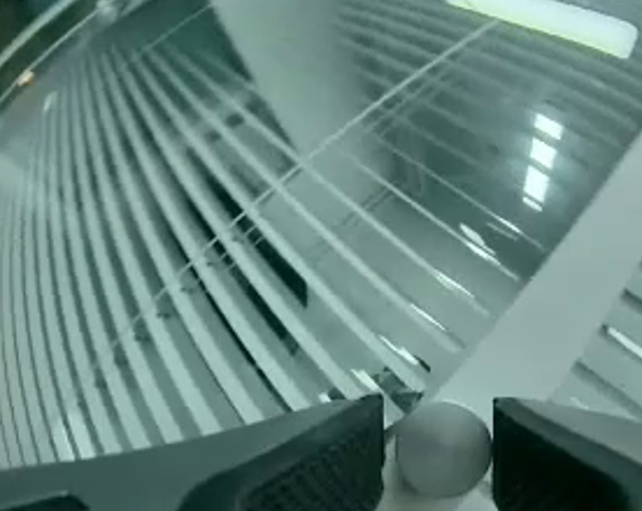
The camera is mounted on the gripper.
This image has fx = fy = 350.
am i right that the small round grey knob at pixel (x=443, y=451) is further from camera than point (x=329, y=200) no
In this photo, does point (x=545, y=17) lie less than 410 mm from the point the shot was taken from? yes
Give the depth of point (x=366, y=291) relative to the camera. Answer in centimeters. 18.0
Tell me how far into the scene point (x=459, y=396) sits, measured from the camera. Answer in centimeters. 11.0
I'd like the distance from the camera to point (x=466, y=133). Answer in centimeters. 19.8
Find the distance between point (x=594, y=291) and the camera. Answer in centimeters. 10.4
